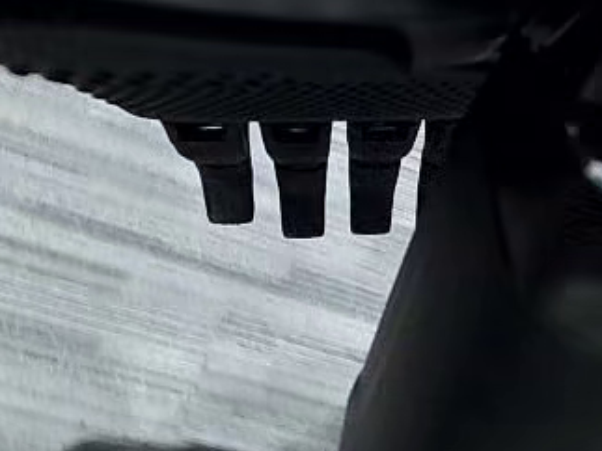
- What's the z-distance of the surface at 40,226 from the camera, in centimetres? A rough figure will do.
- It's about 62 centimeters away.
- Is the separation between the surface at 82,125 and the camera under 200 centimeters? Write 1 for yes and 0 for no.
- 1
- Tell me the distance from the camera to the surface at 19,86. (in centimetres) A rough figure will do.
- It's roughly 64 centimeters from the lens.
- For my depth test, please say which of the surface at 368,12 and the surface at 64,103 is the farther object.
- My answer is the surface at 64,103.
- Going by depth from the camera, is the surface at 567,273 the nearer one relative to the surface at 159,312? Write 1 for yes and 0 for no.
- 1
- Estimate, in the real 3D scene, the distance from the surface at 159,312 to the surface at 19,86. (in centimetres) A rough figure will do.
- About 29 centimeters, straight-line.
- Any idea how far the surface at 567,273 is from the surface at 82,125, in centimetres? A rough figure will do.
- roughly 65 centimeters
